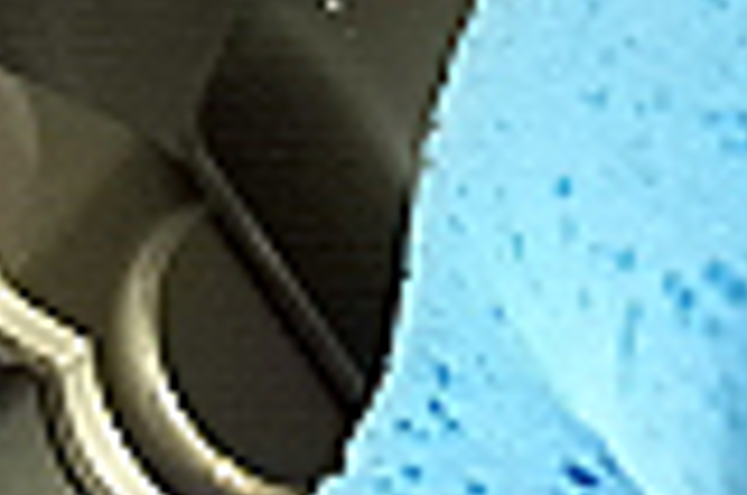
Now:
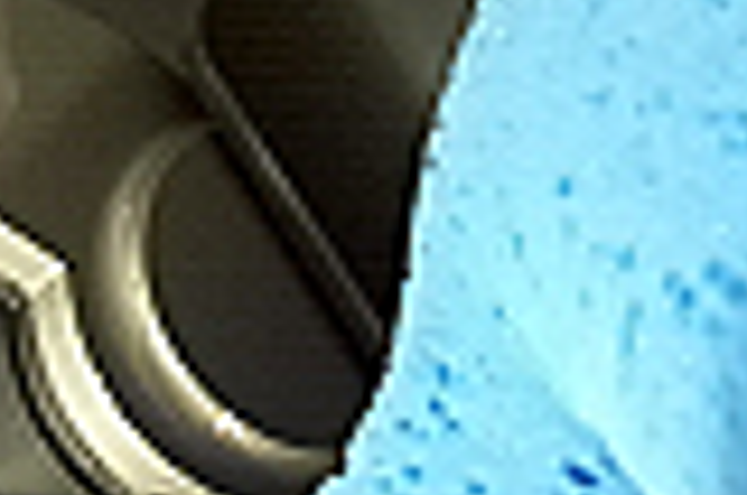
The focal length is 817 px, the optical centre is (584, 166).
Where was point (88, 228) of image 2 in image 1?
[106, 304]
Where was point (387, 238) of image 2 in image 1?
[376, 305]
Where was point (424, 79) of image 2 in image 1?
[398, 158]
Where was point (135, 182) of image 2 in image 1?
[145, 262]
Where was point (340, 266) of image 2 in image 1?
[331, 336]
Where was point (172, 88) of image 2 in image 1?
[172, 173]
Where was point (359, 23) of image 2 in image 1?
[337, 108]
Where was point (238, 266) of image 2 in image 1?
[235, 332]
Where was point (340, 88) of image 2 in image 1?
[321, 169]
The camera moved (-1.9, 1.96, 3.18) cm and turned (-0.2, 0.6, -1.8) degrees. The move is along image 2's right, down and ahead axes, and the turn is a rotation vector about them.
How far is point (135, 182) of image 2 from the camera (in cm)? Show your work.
In image 1: (145, 262)
Lens distortion: small
With the camera's turn undone = (145, 262) rotated by (0.2, -0.6, 1.8) degrees = (131, 246)
Shift in y = 246 - 182 = 64 px
Pixels from centre = 246 - 166 = 80 px
Depth = (focal length * move down - pixels from centre * move ahead) / shift = (817 * 1.96 - 80 * 3.18) / 64 = (1601.32 - 254.4) / 64 = 1346.92 / 64 = 21.0 cm
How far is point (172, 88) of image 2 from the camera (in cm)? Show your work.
In image 1: (172, 173)
Lens distortion: small
With the camera's turn undone = (172, 173) rotated by (0.2, -0.6, 1.8) degrees = (161, 157)
Shift in y = 157 - 88 = 69 px
Pixels from centre = 157 - 166 = -9 px
Depth = (focal length * move down - pixels from centre * move ahead) / shift = (817 * 1.96 - (-9) * 3.18) / 69 = (1601.32 - (-28.62)) / 69 = 1629.94 / 69 = 23.6 cm
